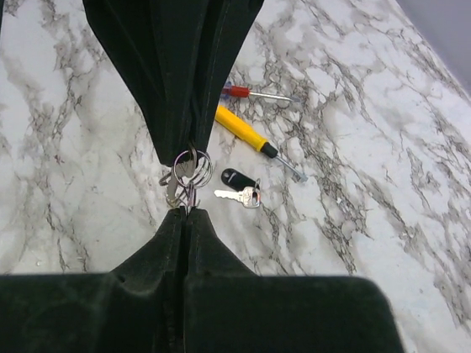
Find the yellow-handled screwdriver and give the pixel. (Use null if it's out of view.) 245,131
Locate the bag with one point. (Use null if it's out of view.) null
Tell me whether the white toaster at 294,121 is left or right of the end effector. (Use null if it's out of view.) null
